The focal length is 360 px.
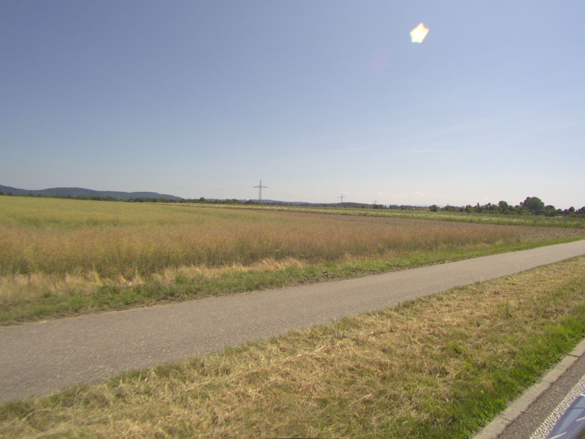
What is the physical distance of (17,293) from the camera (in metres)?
6.98

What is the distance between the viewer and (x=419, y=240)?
1681 centimetres

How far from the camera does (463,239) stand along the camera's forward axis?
63.4 feet

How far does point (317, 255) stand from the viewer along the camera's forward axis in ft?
40.8

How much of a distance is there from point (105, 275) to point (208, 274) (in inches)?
90.9

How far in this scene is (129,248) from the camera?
8683 millimetres

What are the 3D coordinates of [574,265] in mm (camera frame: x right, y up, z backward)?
(9951, -1538, -12594)

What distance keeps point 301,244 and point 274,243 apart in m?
1.22

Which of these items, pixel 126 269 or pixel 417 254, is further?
pixel 417 254

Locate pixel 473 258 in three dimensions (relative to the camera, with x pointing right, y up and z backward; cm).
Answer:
(778, -160, -1543)

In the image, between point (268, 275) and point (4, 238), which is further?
point (268, 275)

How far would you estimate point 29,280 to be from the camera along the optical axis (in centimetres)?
726

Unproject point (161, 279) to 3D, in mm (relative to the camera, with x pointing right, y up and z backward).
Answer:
(-3013, -1322, -8423)

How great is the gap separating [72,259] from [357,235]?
30.7ft

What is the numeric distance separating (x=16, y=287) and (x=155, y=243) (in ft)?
9.68

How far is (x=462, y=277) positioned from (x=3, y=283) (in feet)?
37.1

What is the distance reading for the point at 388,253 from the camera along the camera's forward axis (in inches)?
573

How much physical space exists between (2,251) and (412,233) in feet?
49.0

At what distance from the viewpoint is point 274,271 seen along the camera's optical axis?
10230mm

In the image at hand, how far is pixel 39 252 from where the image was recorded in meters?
7.97

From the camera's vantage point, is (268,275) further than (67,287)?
Yes

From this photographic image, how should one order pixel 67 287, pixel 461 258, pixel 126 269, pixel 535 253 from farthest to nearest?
pixel 535 253 > pixel 461 258 > pixel 126 269 > pixel 67 287

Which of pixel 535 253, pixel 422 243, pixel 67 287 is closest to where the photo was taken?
pixel 67 287
